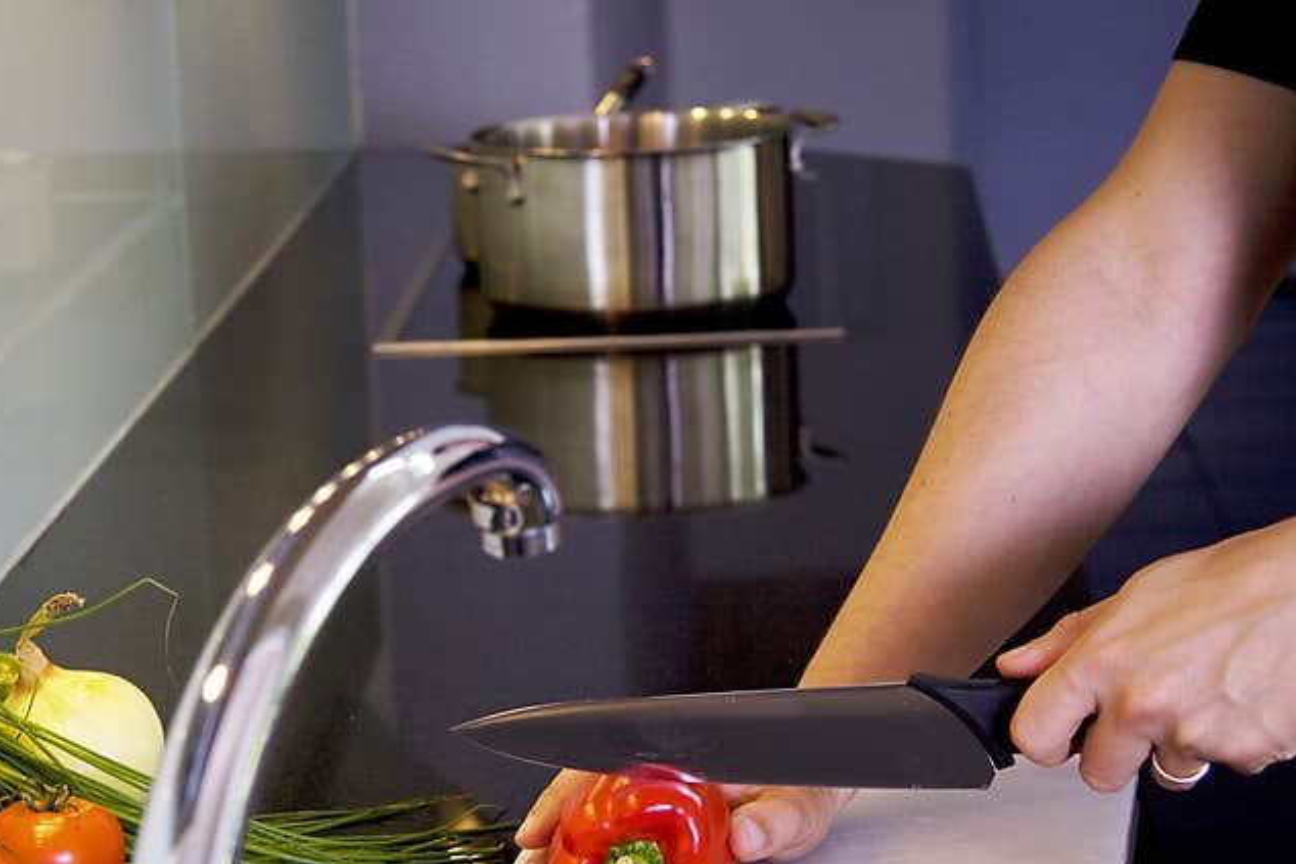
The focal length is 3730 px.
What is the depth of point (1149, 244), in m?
1.670
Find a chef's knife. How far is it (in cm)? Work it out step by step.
Location: (777, 732)
Endpoints: (458, 732), (1010, 732)
Apparent size = 1010 - 458 = 552 px
True size ≈ 21.9 cm
Depth = focal length · true size / apparent size = 3730 · 21.9 / 552 = 148.0 cm
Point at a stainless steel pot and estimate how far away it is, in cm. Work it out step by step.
Location: (636, 207)
Endpoints: (477, 219), (792, 199)
Apparent size = √((792 - 477)² + (219 - 199)²) = 316 px
True size ≈ 22.4 cm
Depth = focal length · true size / apparent size = 3730 · 22.4 / 316 = 264.4 cm
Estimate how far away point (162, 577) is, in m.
2.033
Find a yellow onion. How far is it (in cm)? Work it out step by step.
Location: (84, 705)
Endpoints: (21, 634), (146, 775)
Apparent size = √((146 - 21)² + (775 - 634)²) = 188 px
True size ≈ 8.0 cm
Depth = focal length · true size / apparent size = 3730 · 8.0 / 188 = 158.7 cm
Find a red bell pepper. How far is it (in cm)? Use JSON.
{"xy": [642, 860], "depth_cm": 145.7}
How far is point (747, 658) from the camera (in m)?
1.861
